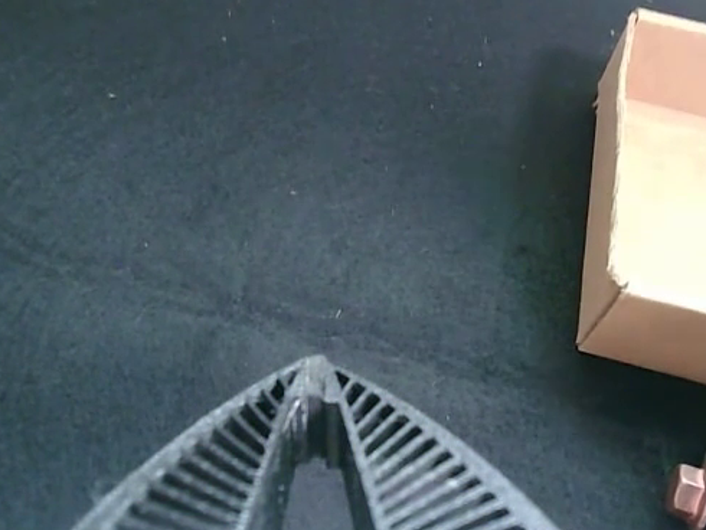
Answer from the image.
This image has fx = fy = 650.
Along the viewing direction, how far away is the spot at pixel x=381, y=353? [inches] ~8.8 in
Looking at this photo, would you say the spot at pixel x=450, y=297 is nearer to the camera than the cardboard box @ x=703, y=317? no
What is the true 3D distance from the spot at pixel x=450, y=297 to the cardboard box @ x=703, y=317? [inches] ~3.3 in
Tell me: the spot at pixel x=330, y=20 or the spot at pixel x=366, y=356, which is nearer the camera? the spot at pixel x=366, y=356
